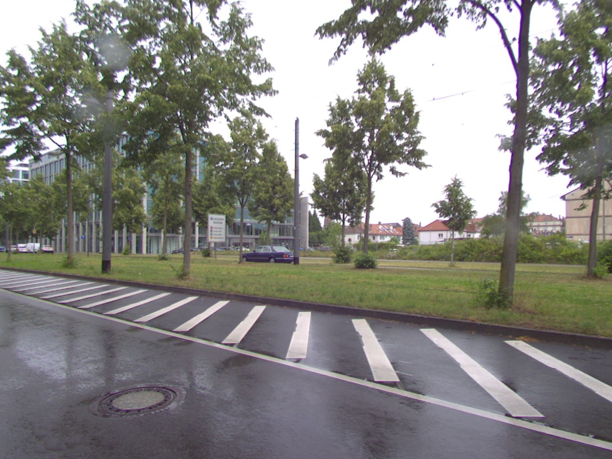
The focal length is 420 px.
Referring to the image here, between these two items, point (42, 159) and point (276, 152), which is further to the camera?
point (276, 152)

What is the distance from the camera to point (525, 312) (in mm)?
7368

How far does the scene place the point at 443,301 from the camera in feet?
29.9

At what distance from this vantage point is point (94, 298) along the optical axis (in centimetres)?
1161

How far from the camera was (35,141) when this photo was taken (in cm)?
2042

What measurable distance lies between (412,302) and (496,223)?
250ft

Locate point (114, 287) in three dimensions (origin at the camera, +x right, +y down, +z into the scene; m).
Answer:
(-6.47, 1.90, 14.16)

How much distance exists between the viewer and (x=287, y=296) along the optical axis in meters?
10.3

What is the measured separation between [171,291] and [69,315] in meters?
11.4

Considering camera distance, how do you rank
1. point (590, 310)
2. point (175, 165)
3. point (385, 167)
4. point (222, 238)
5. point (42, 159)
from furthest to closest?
point (222, 238)
point (175, 165)
point (385, 167)
point (42, 159)
point (590, 310)

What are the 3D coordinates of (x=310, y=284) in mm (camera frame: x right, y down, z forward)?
(139, 1796, 14284)

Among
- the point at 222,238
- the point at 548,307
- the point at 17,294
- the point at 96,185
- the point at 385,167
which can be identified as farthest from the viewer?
the point at 222,238

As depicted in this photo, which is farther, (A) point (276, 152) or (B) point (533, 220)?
(B) point (533, 220)

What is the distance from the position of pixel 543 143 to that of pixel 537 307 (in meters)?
11.7

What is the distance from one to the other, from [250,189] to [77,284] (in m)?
15.3

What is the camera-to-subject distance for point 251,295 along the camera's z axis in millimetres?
10350

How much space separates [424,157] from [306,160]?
777 centimetres

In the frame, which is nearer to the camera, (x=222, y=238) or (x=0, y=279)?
(x=0, y=279)

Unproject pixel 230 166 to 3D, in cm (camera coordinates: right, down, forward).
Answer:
(-481, -391, 2698)

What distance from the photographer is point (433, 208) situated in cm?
3197

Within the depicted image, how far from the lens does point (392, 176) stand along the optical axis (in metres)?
21.9

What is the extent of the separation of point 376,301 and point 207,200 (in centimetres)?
4310

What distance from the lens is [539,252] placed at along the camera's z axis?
124 ft
